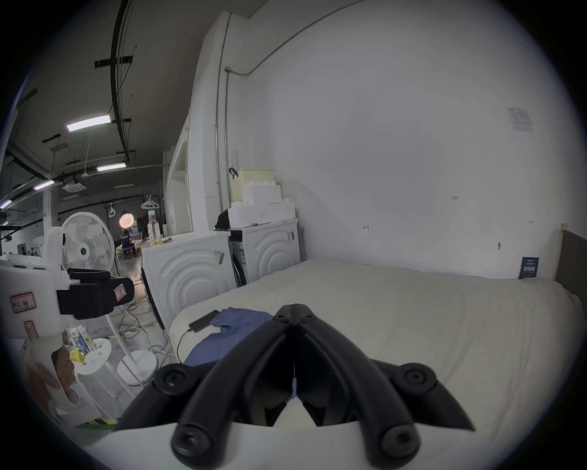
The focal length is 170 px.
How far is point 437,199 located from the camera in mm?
817

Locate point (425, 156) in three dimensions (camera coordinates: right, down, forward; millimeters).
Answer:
(830, -494, 808)

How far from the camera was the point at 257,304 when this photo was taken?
783 mm

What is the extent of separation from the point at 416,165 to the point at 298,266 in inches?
42.36

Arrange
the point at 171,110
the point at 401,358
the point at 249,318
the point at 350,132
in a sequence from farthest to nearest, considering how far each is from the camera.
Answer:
1. the point at 171,110
2. the point at 350,132
3. the point at 249,318
4. the point at 401,358

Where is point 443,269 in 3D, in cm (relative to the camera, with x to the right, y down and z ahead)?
(96.2, 22.1, 83.0)

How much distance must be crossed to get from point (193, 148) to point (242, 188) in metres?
1.306

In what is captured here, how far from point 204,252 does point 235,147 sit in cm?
157.5

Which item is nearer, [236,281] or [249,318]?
[249,318]

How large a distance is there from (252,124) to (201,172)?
3.099 feet

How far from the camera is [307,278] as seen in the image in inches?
40.39

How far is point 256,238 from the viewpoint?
1.220 m

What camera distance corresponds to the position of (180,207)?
149.72 inches

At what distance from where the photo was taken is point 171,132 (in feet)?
13.127

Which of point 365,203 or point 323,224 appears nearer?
point 365,203

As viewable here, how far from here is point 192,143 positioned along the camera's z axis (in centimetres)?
191.4

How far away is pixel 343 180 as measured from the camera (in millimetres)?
1276

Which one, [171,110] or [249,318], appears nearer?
[249,318]

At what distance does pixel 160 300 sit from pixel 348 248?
1.351 metres

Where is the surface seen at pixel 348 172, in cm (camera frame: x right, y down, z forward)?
(42.1, -48.4, 123.2)

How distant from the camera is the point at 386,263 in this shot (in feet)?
3.705

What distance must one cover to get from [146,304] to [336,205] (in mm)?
2605

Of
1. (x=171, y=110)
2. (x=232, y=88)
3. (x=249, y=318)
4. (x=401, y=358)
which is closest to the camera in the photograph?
(x=401, y=358)
